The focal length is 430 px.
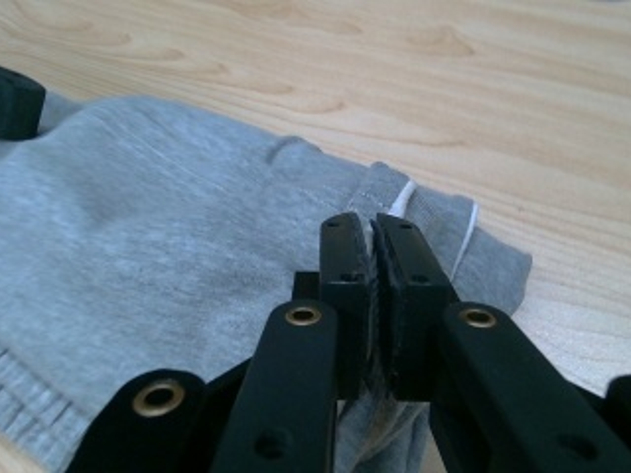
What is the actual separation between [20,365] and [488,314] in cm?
14.1

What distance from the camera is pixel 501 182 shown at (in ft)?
0.605

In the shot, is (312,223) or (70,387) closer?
(70,387)

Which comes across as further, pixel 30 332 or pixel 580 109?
pixel 580 109

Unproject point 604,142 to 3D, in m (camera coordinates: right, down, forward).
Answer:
(0.128, -0.042, 0.184)

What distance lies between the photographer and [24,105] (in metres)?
0.171

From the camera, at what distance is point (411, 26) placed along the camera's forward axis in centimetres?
24.6

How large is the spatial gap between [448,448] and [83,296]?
0.099 meters

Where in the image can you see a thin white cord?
(472, 227)

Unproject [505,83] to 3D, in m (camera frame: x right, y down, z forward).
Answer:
(0.096, -0.077, 0.212)

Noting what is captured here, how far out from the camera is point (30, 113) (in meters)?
0.174

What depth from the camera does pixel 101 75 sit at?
275mm

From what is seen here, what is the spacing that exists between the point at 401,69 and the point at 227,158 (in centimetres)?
11.6

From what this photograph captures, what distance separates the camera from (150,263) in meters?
0.124

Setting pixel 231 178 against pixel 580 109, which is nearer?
pixel 231 178

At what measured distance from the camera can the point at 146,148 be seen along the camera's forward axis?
0.177 meters

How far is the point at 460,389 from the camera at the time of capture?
0.064m

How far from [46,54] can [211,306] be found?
28.7cm
